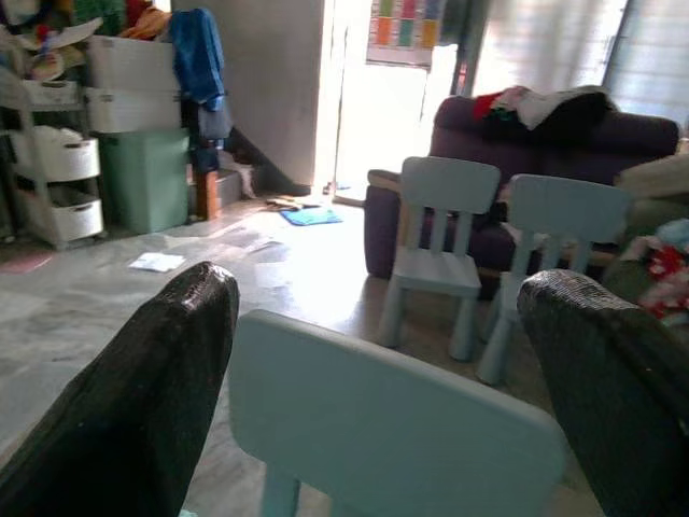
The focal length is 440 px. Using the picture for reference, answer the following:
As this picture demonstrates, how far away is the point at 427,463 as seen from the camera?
0.40 m

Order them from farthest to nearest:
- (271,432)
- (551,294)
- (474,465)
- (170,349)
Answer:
(271,432) → (474,465) → (551,294) → (170,349)

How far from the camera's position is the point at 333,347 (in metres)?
0.41

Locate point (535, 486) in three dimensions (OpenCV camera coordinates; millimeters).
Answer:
(156, 190, 354)

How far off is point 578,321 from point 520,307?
25 millimetres

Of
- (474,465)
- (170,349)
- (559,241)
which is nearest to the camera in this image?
(170,349)

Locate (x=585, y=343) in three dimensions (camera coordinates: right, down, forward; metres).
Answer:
(0.043, 0.016, 0.077)

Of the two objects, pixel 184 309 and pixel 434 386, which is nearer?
pixel 184 309

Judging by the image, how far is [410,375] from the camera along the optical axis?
38.4cm

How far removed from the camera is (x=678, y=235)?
1.09 m

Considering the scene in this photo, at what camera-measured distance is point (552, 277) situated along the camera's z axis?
9.7 cm

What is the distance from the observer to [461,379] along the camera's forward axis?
1.236ft

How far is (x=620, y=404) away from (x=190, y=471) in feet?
0.24

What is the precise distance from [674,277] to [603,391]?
1.19 meters

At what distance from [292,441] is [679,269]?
1.06 metres

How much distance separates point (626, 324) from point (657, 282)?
1.23 meters

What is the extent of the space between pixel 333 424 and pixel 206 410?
14.89 inches

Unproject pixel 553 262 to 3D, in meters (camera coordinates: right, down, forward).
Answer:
(0.667, 0.026, 1.384)

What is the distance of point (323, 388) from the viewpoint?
427 millimetres

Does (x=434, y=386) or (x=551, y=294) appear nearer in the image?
(x=551, y=294)

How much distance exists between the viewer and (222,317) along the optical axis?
8.7cm

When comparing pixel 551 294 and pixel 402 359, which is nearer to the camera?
pixel 551 294

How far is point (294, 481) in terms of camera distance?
477 mm
